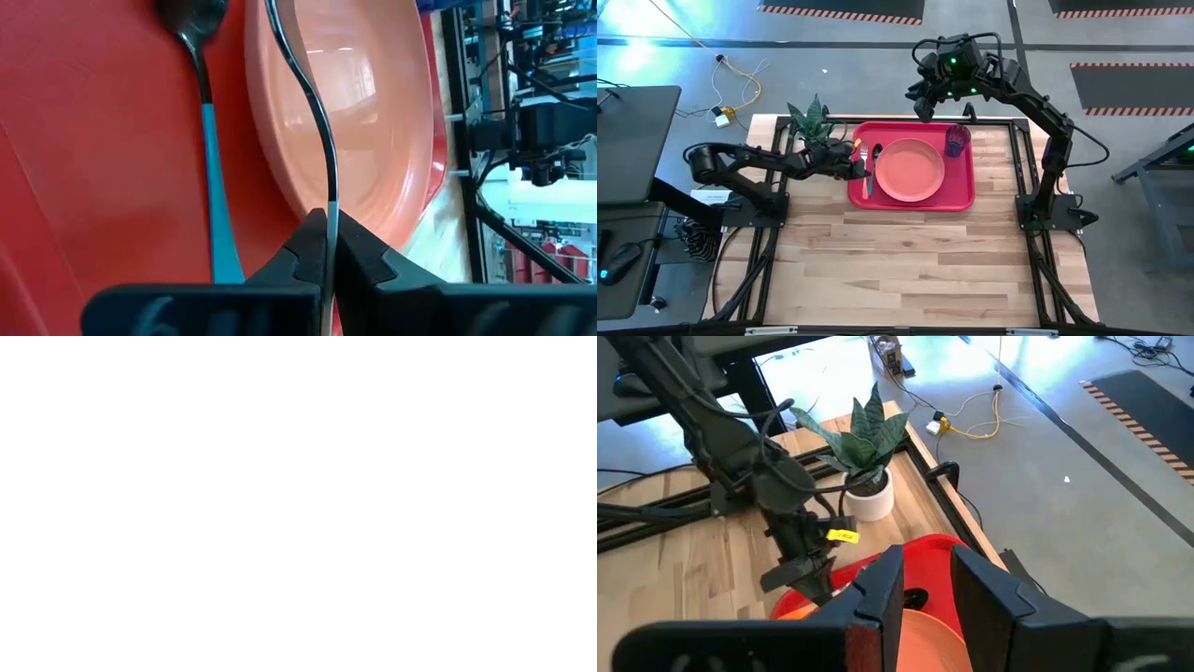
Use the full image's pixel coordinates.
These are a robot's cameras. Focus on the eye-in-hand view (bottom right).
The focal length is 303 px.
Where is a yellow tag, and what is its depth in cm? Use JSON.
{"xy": [842, 535], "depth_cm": 42.0}
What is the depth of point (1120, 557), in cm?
143.6
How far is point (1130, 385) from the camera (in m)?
2.168
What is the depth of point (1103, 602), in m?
1.323
